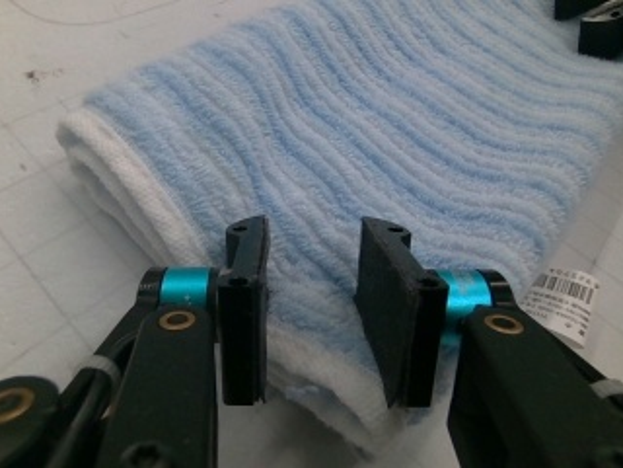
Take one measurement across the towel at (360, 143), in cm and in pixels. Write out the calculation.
Real span ≈ 12.2 cm
Edge pixels: (219, 35), (533, 275)
Span in the image = √((533 - 219)² + (275 - 35)²) = 395 px
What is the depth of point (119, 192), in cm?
9.8
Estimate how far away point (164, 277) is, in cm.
8.0
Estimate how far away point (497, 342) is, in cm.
6.3
